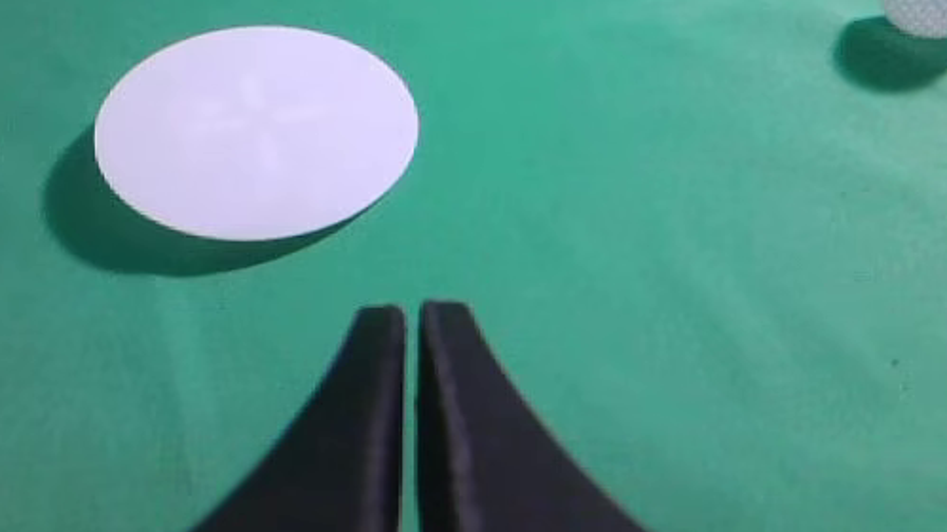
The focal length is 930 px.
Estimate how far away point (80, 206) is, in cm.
33.0
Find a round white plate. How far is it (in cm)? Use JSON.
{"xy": [266, 132], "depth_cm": 34.2}
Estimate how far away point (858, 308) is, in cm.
26.8
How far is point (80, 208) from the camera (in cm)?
32.9
